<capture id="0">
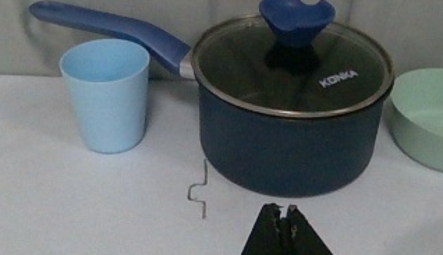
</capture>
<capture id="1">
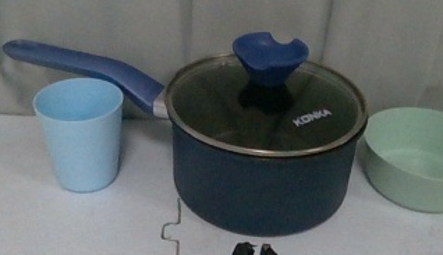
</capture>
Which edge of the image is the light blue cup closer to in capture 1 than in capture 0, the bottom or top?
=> bottom
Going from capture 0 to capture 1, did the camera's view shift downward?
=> no
